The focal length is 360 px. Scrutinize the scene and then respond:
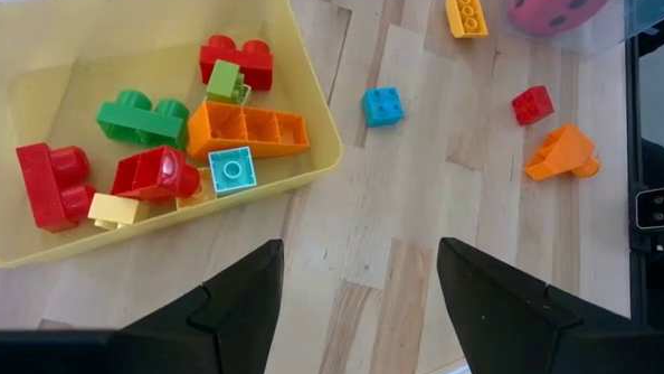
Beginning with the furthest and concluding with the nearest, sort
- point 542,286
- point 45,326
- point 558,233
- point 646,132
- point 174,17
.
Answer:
point 646,132
point 558,233
point 174,17
point 45,326
point 542,286

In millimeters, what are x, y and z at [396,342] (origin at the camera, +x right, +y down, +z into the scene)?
(58, 140, 324)

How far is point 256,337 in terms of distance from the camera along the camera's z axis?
0.077 meters

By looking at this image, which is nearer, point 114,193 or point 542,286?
point 542,286

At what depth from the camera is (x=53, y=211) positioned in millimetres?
267

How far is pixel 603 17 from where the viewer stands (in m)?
0.395

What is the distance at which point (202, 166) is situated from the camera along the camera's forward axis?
12.47 inches

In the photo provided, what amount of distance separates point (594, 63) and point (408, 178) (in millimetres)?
312

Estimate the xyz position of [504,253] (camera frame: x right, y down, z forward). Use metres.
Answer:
(0.177, 0.068, 0.368)

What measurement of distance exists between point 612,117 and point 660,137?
0.197ft

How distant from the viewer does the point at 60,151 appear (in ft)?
0.927

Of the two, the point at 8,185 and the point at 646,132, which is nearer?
the point at 8,185

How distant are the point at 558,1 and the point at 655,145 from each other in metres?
0.215

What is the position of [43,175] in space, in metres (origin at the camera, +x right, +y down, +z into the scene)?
(-0.219, -0.009, 0.271)

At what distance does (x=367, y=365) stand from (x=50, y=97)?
363mm

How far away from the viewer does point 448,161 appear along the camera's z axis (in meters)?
0.381

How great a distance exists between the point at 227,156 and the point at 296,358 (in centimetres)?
17.9

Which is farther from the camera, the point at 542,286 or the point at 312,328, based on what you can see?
the point at 312,328

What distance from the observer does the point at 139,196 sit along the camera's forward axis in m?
0.274

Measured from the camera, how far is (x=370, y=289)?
1.087 feet

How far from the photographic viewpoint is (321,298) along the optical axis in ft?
1.051

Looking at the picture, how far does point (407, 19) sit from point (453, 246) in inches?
15.06

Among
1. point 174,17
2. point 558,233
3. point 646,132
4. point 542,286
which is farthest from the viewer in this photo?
point 646,132
